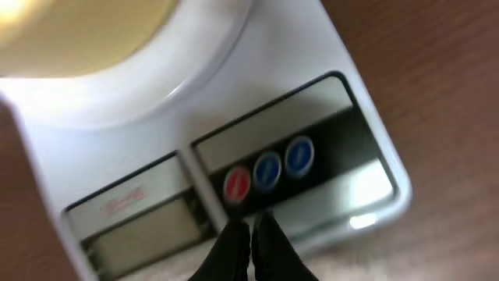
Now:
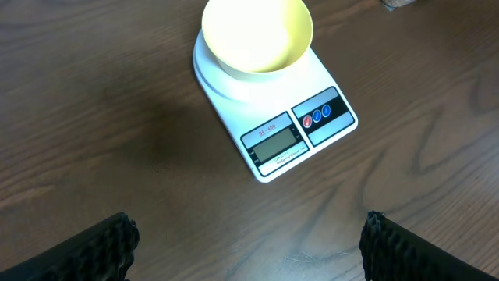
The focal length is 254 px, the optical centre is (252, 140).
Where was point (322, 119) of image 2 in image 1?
[283, 180]
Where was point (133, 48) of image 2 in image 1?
out of view
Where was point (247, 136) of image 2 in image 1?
[80, 210]
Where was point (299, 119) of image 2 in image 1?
[215, 175]
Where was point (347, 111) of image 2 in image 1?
[375, 159]
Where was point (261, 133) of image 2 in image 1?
[112, 207]
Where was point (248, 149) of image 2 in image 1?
[82, 242]
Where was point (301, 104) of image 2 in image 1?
[222, 131]
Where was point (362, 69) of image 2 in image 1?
out of view
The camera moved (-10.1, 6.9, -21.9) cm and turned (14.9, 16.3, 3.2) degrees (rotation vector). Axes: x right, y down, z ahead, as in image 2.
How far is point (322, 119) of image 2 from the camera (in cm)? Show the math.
Match in image 1: (283, 180)
Lens distortion: small
With the camera's turn undone = (283, 180) rotated by (-14.9, -16.3, -3.2) degrees = (214, 253)
Shift in y = 253 - 119 = 134 px
Pixels from centre = 253 - 140 = 113 px
Depth = (focal length * move down - pixels from centre * move ahead) / shift = (254 * 6.9 - 113 * (-21.9)) / 134 = (1752.6 - (-2474.7)) / 134 = 4227.3 / 134 = 31.5 cm
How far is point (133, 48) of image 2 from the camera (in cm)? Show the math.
Match in image 1: out of view, so can't triangulate
Depth by eye ~ 34.2 cm
